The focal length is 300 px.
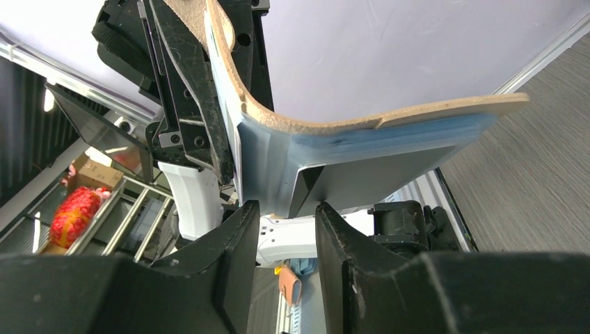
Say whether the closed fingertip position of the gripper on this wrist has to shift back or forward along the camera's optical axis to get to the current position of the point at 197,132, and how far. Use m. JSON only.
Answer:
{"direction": "forward", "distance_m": 0.035}

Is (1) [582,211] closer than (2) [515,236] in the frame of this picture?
Yes

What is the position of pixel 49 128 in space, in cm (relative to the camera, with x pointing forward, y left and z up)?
(347.1, 281.8, 49.5)

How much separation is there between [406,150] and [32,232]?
4.490m

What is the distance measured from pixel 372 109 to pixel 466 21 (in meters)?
0.226

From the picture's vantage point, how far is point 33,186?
139.99 inches

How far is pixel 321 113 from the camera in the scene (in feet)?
2.183

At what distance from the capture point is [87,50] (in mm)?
602

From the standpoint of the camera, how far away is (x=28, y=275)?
0.033 metres

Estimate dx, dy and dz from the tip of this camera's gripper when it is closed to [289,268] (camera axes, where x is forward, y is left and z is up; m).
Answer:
(0.703, 0.001, -0.260)

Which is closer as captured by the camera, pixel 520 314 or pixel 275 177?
pixel 520 314

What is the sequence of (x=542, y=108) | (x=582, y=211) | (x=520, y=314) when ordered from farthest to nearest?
(x=542, y=108) > (x=582, y=211) > (x=520, y=314)

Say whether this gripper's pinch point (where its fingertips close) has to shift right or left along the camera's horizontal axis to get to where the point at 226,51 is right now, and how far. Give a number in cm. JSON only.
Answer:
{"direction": "left", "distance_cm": 1.7}

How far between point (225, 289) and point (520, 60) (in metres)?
0.700

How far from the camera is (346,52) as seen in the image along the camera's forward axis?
575 millimetres

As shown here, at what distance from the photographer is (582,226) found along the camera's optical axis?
1.106 feet

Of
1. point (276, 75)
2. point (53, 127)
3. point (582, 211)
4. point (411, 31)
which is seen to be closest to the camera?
point (582, 211)

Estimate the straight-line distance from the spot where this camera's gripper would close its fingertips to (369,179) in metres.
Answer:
0.048

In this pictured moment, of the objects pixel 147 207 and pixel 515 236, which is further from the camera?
pixel 147 207

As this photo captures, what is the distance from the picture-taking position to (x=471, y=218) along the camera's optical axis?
46.5 cm

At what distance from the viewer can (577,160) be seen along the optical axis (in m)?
0.372

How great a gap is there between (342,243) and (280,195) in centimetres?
4.4

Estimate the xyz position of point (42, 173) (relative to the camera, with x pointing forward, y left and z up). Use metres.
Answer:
(3.666, 3.062, -0.035)

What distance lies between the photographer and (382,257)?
0.077 m

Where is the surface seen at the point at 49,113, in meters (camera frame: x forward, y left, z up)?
(3.344, 2.723, 0.649)

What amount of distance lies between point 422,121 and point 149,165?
0.640 meters

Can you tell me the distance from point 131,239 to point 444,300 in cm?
426.1
